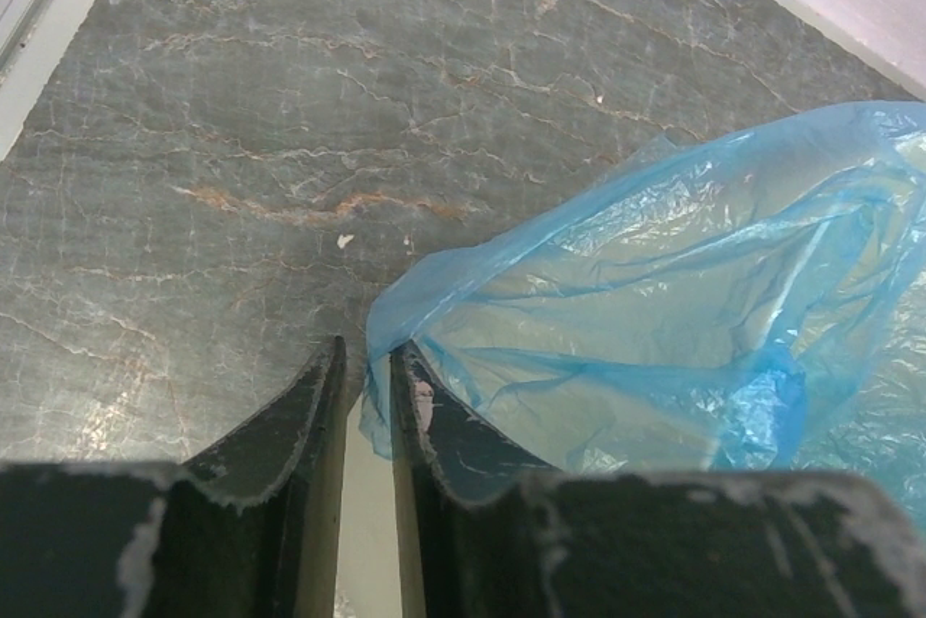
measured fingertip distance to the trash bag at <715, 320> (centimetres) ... 7.5
